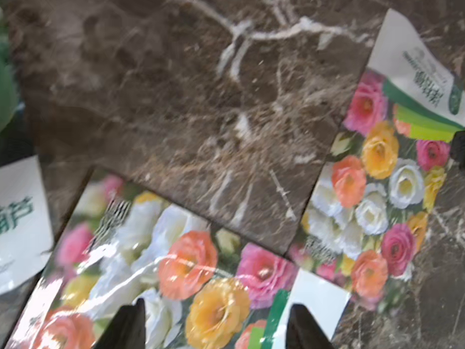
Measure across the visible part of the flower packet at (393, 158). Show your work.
Real span: about 16.4 cm
Edge pixels: (341, 286), (435, 59)
Apparent span = sqrt((435 - 341)^2 + (286 - 59)^2) = 246 px
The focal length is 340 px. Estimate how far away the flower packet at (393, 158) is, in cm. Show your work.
Distance from the camera = focal length * real span / apparent span = 340 * 16.4 / 246 = 22.7 cm
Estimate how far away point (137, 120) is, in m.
0.159
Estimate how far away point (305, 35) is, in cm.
19.6
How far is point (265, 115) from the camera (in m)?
0.188
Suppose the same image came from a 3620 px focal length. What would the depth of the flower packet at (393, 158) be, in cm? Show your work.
Distance from the camera = focal length * real span / apparent span = 3620 * 16.4 / 246 = 241.3 cm
